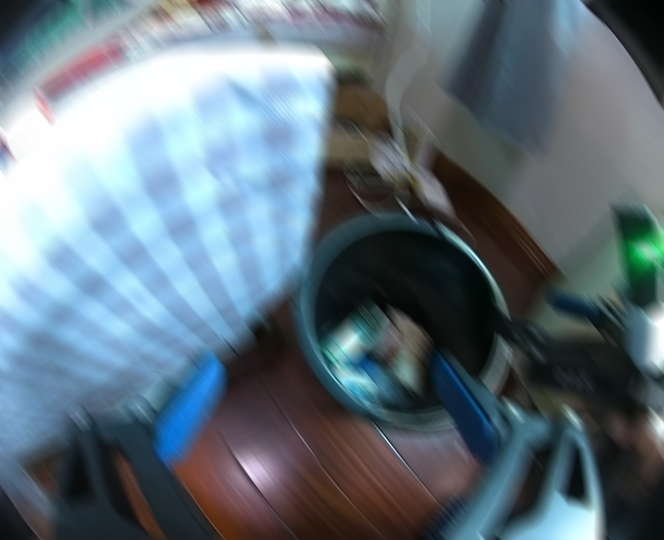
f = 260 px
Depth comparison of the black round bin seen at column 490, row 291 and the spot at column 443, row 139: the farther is the spot at column 443, row 139.
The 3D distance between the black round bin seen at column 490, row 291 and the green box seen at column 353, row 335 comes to 22.7 centimeters.
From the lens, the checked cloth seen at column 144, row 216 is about 9.0 centimeters away.
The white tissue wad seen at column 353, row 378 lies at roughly 35.2 centimeters from the camera.
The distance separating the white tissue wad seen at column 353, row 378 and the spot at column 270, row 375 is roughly 15.6 centimeters.
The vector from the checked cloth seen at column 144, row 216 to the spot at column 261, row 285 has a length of 12.7 centimeters.
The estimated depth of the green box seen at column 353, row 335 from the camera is 41.2 centimeters.
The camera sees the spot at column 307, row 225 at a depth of 18.3 centimeters.
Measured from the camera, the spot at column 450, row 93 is 43.7 centimeters away.
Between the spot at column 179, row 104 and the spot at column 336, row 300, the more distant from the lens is the spot at column 336, row 300.
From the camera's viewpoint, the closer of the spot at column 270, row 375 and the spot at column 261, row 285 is the spot at column 261, row 285.
